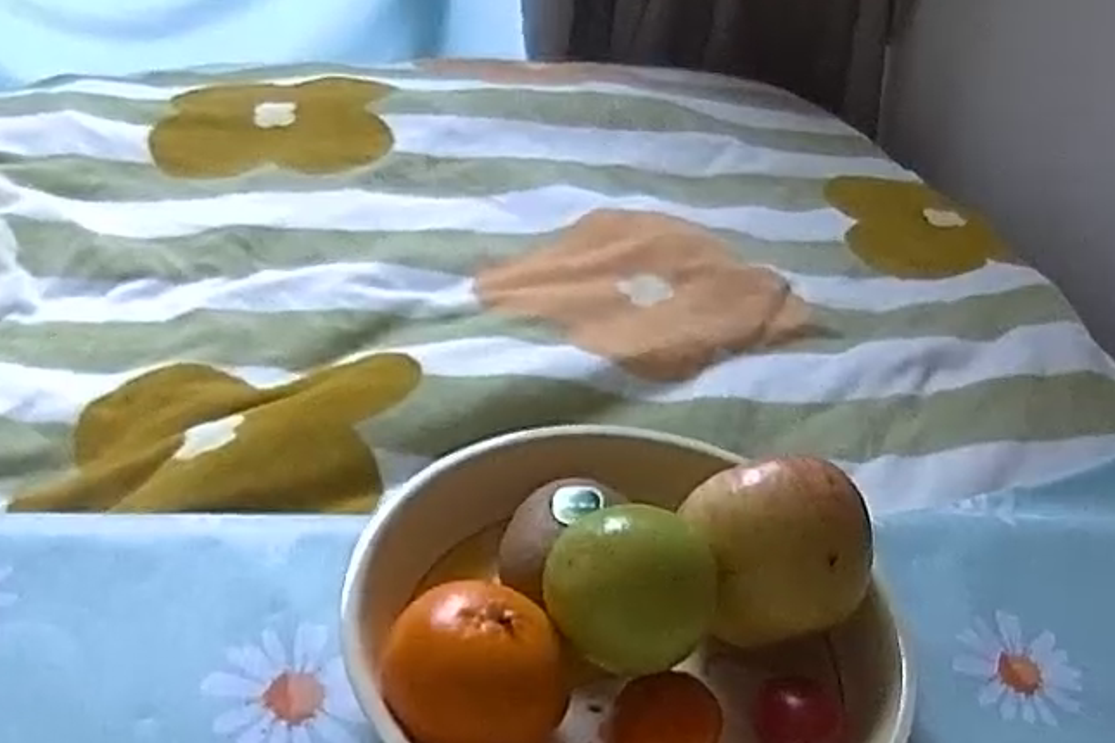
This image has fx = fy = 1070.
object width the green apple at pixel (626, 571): 0.05m
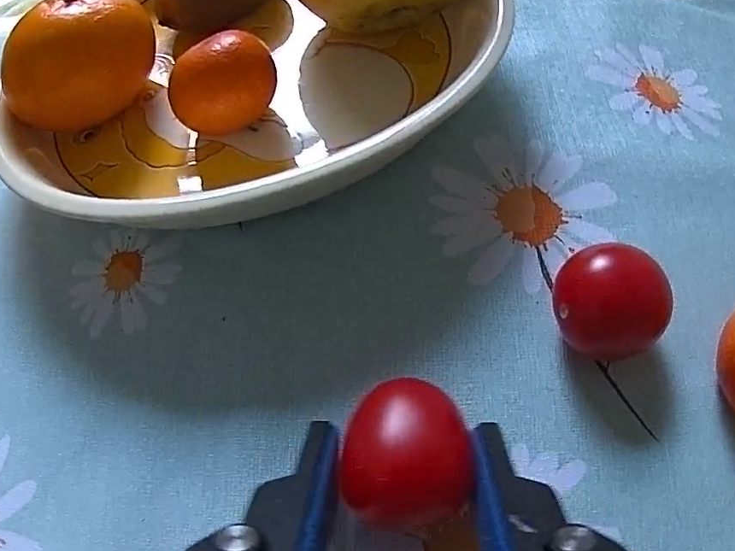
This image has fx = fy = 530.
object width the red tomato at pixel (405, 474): 0.03m
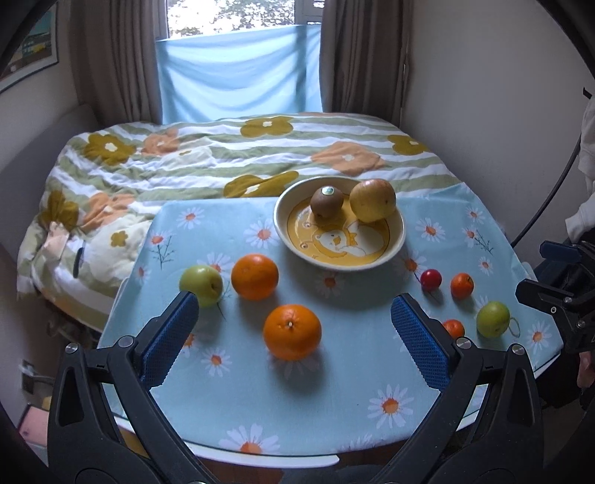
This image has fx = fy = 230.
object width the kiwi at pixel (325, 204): 0.05m
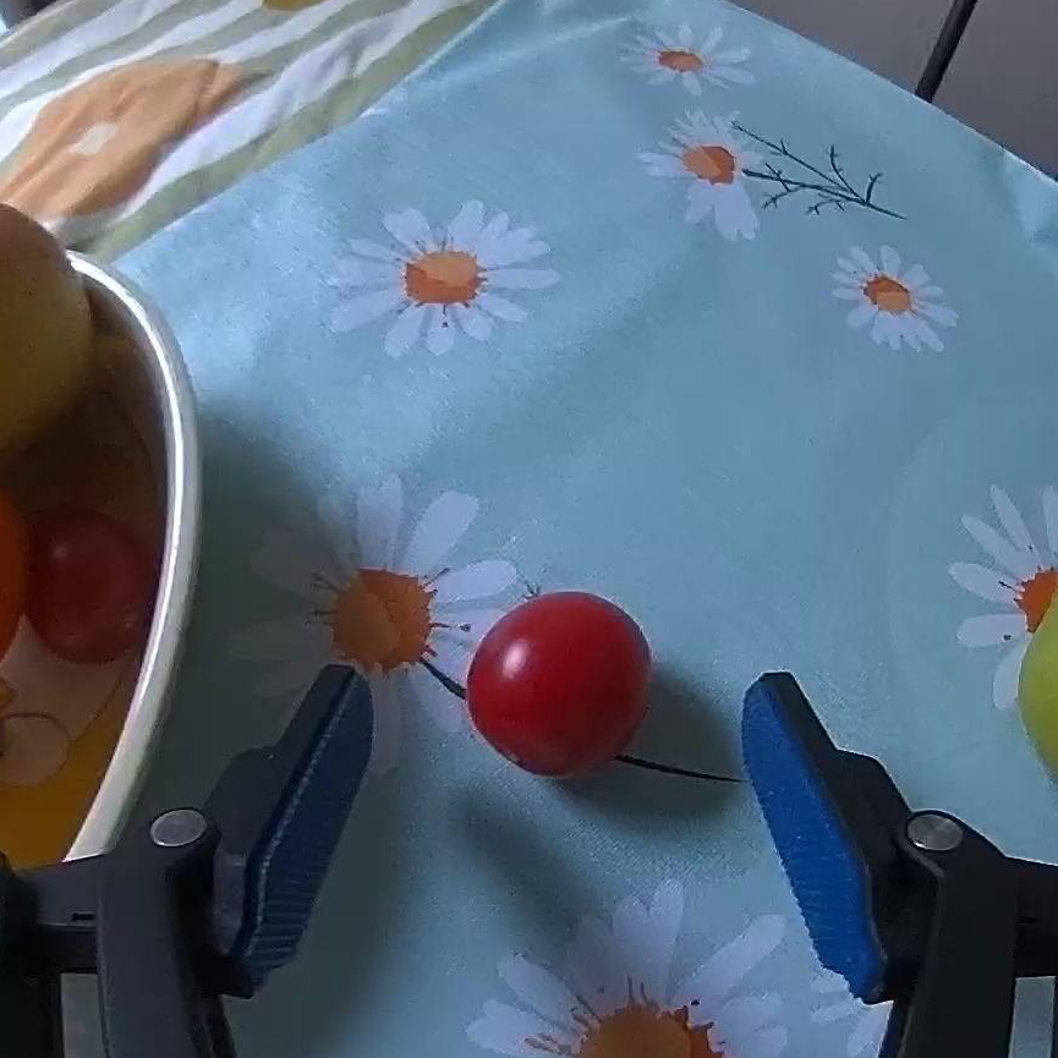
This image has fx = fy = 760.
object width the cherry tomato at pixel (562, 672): 0.03m
